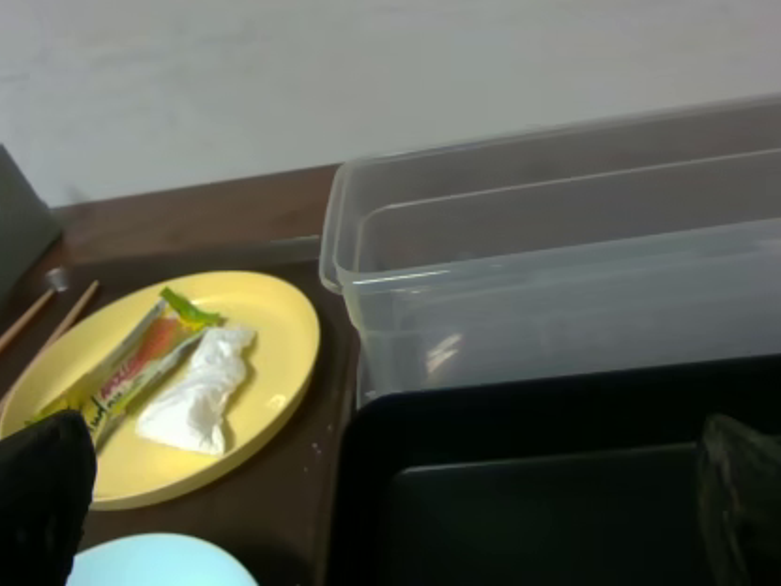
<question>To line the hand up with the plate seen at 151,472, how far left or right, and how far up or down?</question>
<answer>left: 12.2 cm / down: 16.5 cm</answer>
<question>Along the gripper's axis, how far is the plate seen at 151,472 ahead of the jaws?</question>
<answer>approximately 16.3 cm</answer>
